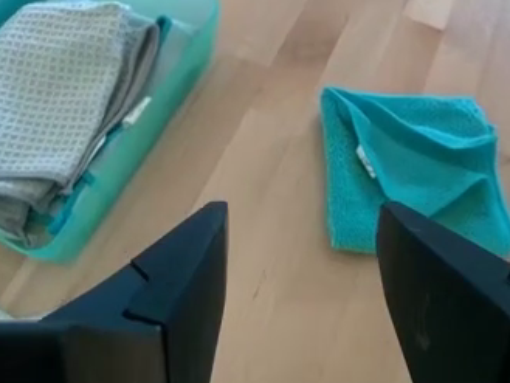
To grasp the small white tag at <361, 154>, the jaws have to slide right.
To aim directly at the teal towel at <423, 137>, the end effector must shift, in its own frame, down.
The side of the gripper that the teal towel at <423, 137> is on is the right.
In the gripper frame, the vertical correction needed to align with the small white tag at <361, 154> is 92 mm down.
